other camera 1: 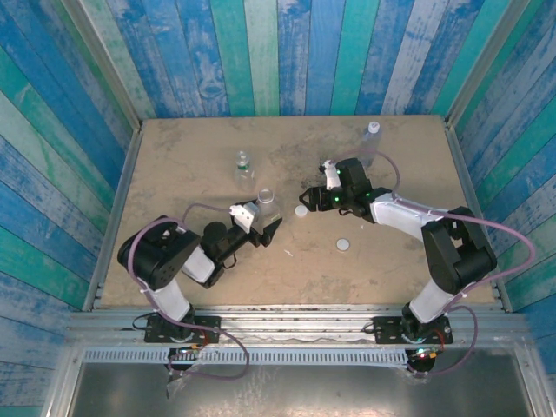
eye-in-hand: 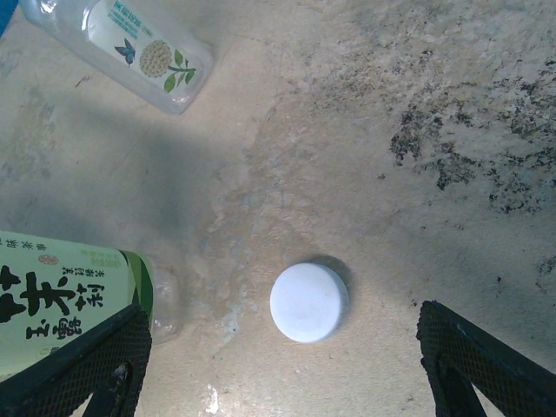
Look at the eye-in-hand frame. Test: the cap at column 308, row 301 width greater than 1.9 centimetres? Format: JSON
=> {"answer": true}
